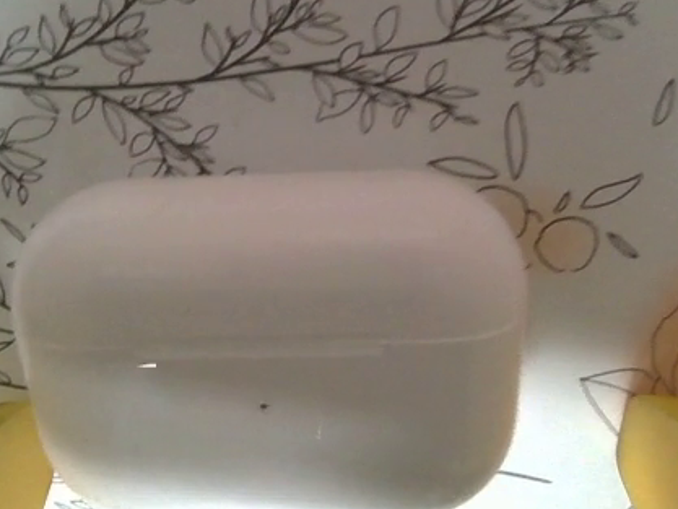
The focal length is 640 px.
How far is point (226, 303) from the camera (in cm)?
7.2
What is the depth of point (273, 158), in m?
0.08
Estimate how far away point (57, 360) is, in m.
0.07
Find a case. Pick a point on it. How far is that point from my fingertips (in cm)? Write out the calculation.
Where the fingertips would meet: at (337, 426), depth ~ 9.3 cm
Case: at (269, 340), depth ~ 7.2 cm
Ahead = object depth - fingertip depth = 7.2 - 9.3 = -2.1 cm
Right of the fingertips ~ -0.8 cm
Down from the fingertips ~ -1.8 cm
Straight-line distance = sqrt(ahead**2 + right**2 + down**2) = sqrt((-2.1)**2 + (-0.8)**2 + (-1.8)**2) = 2.9 cm
